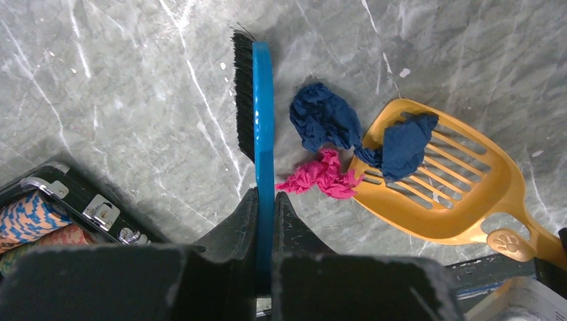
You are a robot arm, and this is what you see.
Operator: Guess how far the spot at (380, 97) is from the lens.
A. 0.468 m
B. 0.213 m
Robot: B. 0.213 m
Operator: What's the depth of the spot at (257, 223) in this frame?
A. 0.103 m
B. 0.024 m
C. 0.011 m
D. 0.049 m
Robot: A. 0.103 m
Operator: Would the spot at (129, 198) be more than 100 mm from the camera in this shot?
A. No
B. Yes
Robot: B. Yes
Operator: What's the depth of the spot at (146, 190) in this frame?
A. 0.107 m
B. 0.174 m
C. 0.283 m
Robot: C. 0.283 m
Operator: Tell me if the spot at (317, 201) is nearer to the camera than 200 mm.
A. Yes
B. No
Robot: B. No
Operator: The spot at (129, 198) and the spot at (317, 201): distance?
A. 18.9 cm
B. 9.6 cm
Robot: A. 18.9 cm
